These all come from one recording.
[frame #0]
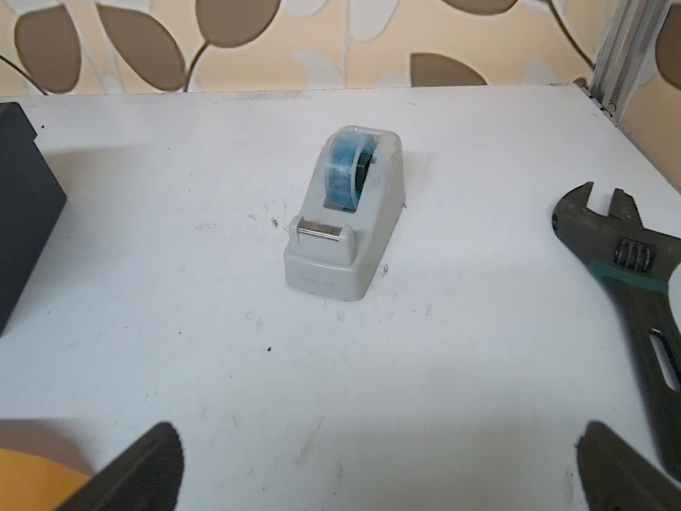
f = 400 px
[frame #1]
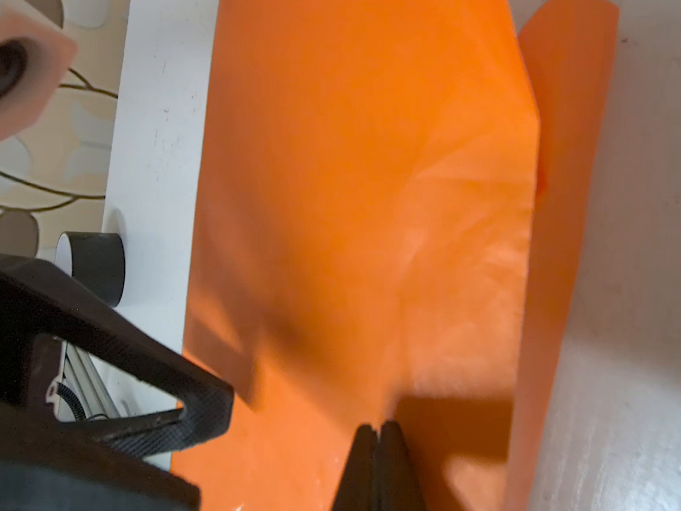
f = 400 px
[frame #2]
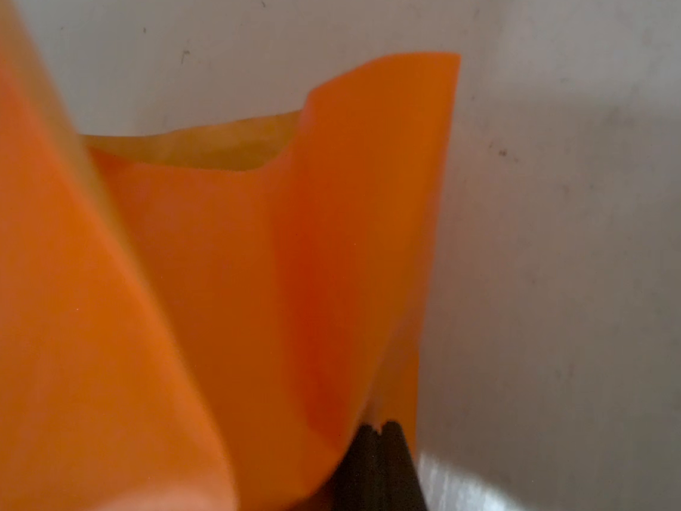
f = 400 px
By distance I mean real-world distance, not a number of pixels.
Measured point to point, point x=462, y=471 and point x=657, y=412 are 50 millimetres apart.
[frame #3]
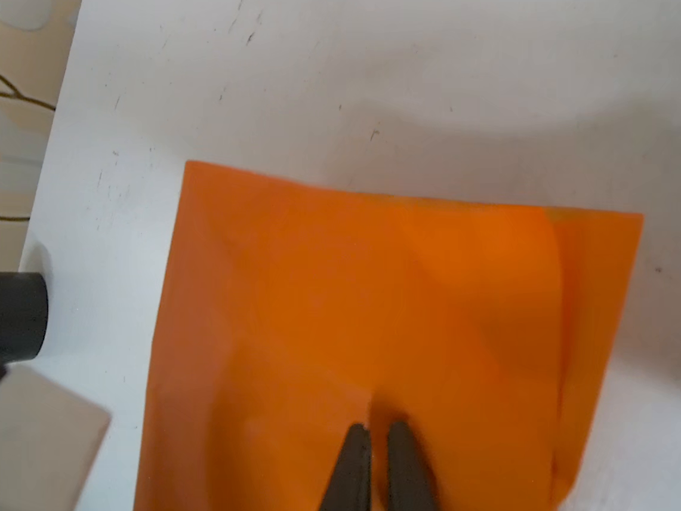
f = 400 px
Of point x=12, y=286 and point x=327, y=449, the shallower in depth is point x=327, y=449.
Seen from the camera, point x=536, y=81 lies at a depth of 150 millimetres.
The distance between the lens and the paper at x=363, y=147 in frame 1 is 101 millimetres.
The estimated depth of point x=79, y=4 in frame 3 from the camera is 513 millimetres.
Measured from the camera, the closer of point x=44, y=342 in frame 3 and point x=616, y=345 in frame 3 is point x=616, y=345 in frame 3.
